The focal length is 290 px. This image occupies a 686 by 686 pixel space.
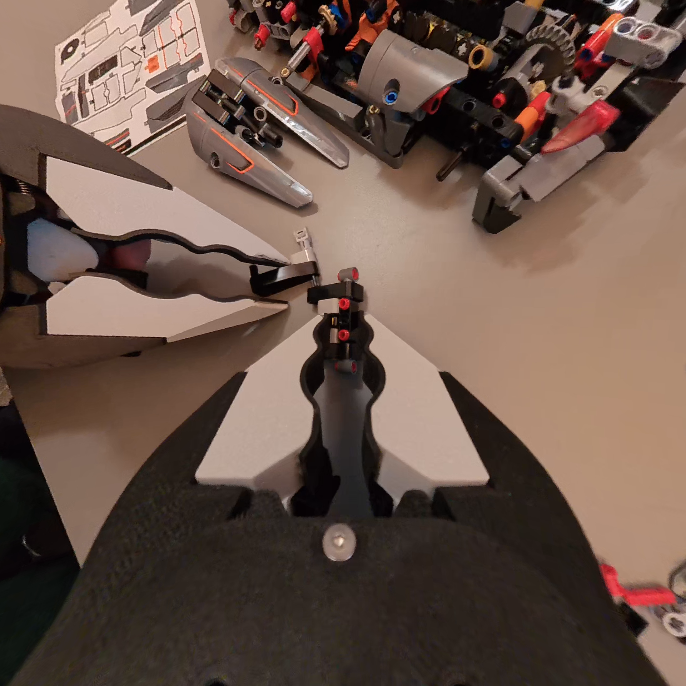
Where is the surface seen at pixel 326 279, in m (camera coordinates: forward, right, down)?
(0.171, -0.010, -0.038)

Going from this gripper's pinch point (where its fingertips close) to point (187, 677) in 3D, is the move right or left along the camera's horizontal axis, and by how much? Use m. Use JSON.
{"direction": "left", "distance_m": 0.020}

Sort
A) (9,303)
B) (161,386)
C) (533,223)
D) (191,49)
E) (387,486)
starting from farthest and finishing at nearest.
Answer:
(191,49) > (161,386) > (533,223) > (9,303) > (387,486)

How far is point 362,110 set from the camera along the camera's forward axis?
16.0 centimetres

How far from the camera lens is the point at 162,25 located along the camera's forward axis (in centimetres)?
23.6

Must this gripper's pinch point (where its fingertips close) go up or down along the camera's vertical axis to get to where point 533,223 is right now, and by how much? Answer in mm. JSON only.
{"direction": "up", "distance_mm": 45}

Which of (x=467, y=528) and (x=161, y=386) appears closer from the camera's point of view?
(x=467, y=528)

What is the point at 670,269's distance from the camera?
127 millimetres

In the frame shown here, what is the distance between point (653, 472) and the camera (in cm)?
11.9

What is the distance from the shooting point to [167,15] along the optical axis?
0.236 metres

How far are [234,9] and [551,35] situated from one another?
0.217 meters

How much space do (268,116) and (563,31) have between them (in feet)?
0.508

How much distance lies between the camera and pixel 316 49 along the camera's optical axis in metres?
0.167

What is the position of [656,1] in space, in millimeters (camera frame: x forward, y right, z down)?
(145, 158, -172)

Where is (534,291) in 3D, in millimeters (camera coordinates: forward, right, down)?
(140, 93, -25)

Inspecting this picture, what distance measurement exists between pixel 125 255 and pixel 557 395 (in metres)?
0.228

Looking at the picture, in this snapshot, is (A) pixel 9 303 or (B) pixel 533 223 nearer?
(A) pixel 9 303

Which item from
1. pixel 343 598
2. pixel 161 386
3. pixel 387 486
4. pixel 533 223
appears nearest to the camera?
pixel 343 598

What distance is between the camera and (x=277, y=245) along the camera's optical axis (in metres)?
0.182

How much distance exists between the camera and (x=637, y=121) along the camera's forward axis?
11.4cm

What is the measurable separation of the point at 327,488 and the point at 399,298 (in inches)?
4.31

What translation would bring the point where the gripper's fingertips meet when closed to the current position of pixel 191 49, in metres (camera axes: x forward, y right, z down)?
(0.071, -0.118, -0.214)

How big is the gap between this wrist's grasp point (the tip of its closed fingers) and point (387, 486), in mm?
95

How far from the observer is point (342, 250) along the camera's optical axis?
17.0 cm

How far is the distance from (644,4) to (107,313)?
0.302 m

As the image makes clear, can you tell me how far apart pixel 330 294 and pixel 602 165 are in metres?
0.146

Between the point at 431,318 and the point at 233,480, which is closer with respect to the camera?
the point at 233,480
